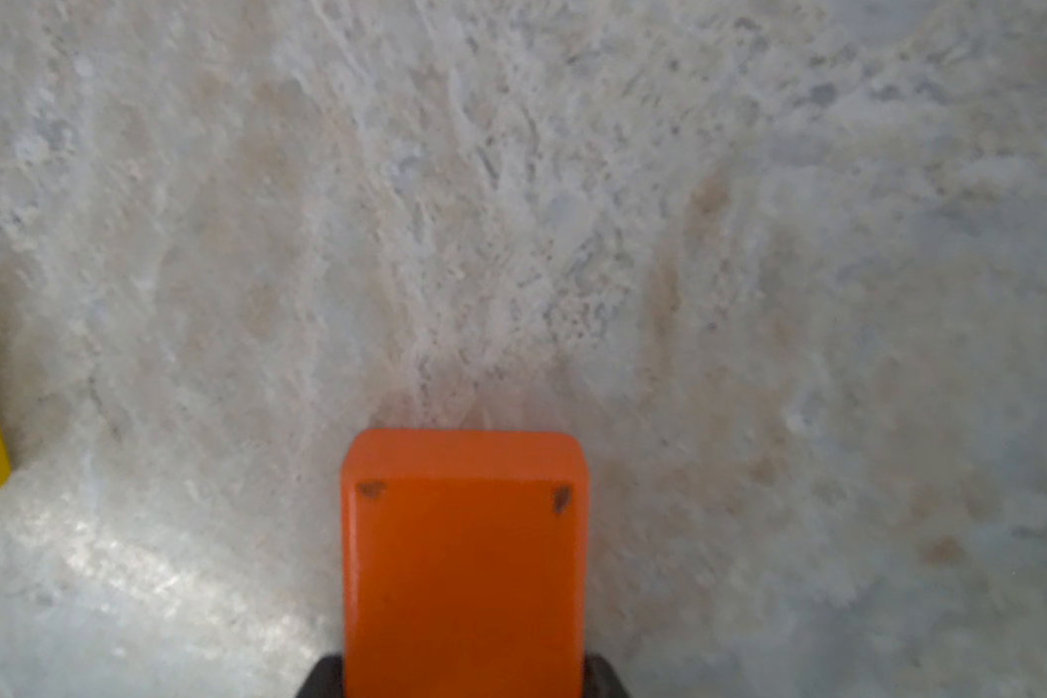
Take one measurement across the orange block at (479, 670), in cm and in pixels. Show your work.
Real size ≈ 2.9 cm
Edges: (344, 670), (582, 670)
Size in pixels = 582 − 344 = 238 px
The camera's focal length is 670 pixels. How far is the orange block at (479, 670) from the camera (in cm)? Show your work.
Distance = focal length × real size / size in pixels = 670 × 2.9 / 238 = 8.2 cm
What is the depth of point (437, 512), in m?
0.079
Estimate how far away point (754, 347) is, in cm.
8.8
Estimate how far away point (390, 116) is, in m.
0.086
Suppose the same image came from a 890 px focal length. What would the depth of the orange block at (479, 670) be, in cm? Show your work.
Distance = focal length × real size / size in pixels = 890 × 2.9 / 238 = 10.8 cm
